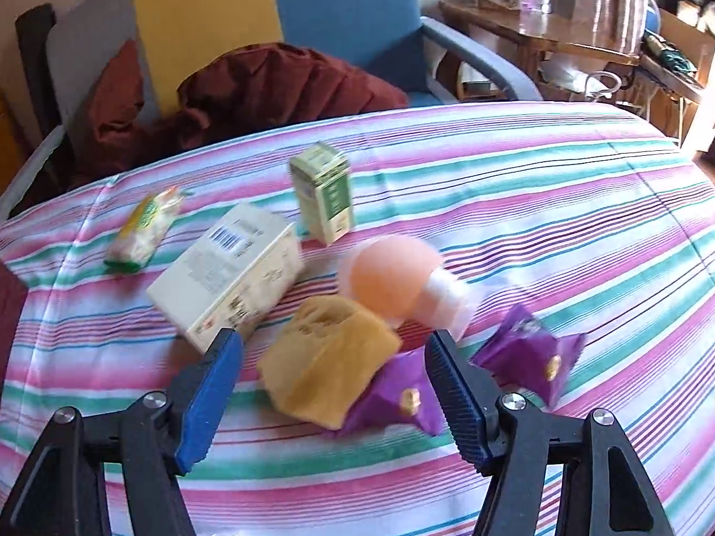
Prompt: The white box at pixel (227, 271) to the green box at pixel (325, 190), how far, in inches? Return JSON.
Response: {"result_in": 3.3}

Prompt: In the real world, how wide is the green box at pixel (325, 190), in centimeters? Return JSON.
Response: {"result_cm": 4.0}

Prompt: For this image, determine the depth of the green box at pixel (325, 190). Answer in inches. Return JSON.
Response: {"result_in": 8.7}

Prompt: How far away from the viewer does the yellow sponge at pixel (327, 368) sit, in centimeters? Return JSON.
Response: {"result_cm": 14.2}

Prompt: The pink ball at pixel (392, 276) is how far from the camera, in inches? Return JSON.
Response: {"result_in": 7.7}

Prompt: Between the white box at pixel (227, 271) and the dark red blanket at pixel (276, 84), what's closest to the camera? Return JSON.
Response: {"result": "white box"}

